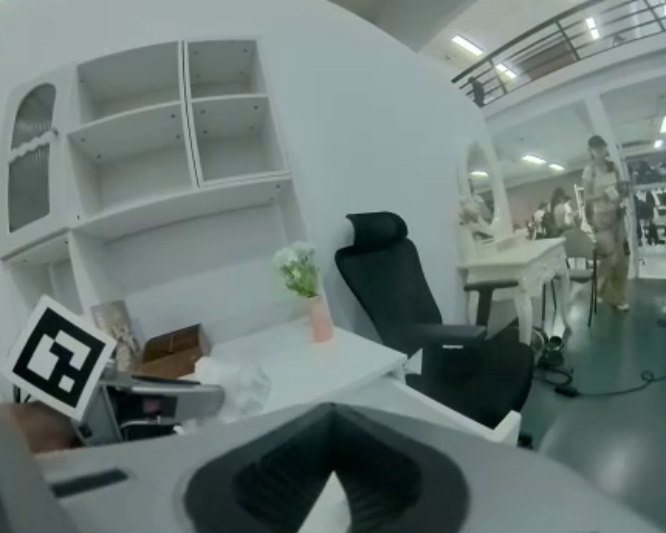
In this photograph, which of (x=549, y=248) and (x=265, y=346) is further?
(x=549, y=248)

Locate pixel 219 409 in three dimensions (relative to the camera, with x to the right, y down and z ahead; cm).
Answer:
(-11.9, 14.4, 20.2)

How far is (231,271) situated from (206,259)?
10.3 centimetres

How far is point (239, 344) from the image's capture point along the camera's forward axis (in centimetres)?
75.3

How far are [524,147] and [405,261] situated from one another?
14.396ft

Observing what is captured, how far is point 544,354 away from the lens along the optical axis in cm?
113.3

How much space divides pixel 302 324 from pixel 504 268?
110.2cm

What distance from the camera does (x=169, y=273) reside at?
2.491ft

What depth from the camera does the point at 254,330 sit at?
2.852ft

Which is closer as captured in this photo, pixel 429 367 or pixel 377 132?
pixel 429 367

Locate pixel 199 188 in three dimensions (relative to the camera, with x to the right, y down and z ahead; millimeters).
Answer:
(-382, -229, 617)

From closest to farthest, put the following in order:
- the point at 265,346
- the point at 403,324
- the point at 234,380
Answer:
the point at 234,380 < the point at 265,346 < the point at 403,324

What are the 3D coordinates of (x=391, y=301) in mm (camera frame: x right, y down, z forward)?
(240, 142, 939)

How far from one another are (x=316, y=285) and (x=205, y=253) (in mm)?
480

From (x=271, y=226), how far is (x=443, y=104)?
1.60 m

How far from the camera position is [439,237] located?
4.301ft

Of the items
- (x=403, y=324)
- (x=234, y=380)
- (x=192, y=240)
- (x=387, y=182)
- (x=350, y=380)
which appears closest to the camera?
(x=234, y=380)

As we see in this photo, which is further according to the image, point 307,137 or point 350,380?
point 307,137

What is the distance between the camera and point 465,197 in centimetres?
143.1

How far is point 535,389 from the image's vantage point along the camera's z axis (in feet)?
3.20

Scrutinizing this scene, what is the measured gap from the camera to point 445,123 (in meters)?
1.47

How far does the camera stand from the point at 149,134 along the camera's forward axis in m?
0.66

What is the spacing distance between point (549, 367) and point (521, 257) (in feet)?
2.54
